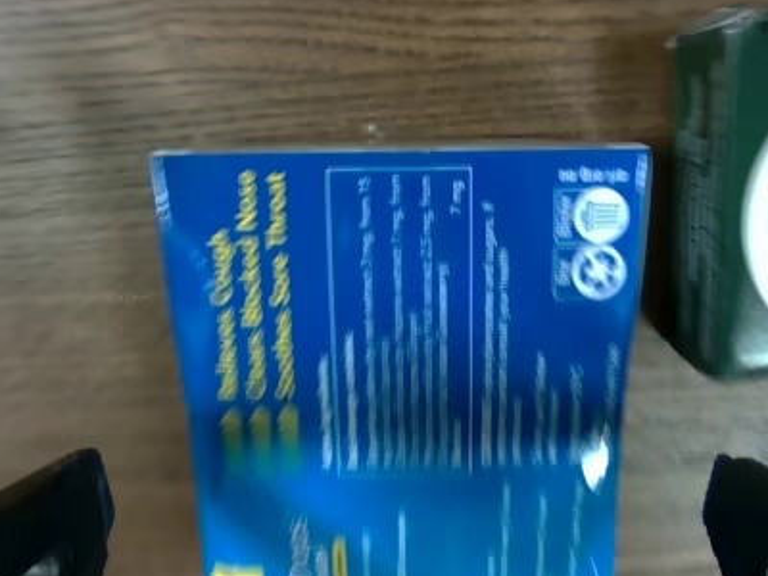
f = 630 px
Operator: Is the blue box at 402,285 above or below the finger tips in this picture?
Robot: Above.
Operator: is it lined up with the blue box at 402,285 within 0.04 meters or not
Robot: Yes.
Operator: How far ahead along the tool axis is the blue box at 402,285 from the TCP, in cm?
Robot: Approximately 1.6 centimeters.
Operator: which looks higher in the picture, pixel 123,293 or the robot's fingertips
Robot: Pixel 123,293.
